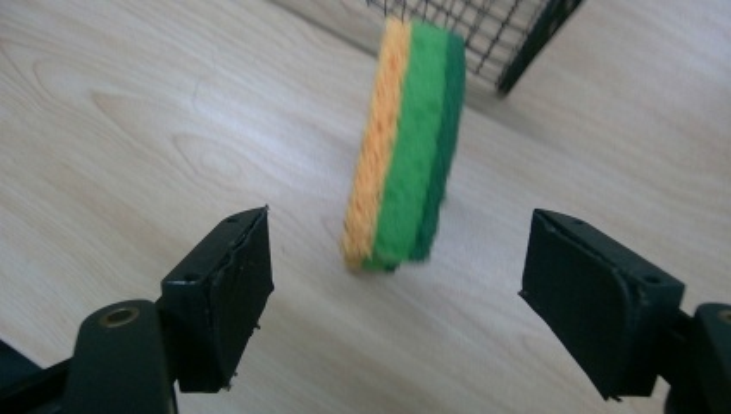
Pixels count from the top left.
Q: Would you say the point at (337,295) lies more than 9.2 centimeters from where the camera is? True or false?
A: True.
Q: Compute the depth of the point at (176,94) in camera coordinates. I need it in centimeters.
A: Close to 22 centimeters.
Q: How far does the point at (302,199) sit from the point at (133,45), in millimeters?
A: It comes to 142 millimeters.
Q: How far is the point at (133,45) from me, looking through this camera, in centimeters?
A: It's 22 centimeters away.
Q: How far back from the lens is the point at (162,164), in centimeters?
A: The depth is 21 centimeters.
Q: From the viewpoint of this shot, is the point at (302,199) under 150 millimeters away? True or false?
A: False.
